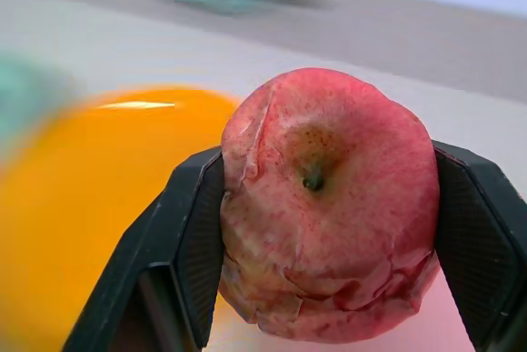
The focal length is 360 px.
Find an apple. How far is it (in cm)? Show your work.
Location: (330, 210)
Endpoints: (223, 204), (437, 206)
Size in pixels = √((437 - 223)² + (206 - 204)²) = 214 px
Real size ≈ 4.8 cm
Distance from the camera = focal length × real size / size in pixels = 360 × 4.8 / 214 = 8.1 cm
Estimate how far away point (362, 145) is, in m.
0.084
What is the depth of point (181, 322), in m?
0.063
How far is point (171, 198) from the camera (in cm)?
6.9
